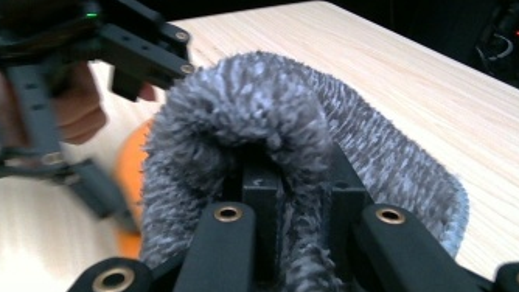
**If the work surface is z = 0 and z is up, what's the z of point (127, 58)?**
approximately 0.130 m

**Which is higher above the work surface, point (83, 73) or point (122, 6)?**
point (122, 6)

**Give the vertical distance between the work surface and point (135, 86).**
approximately 0.106 m

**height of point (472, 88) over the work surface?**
approximately 0.000 m

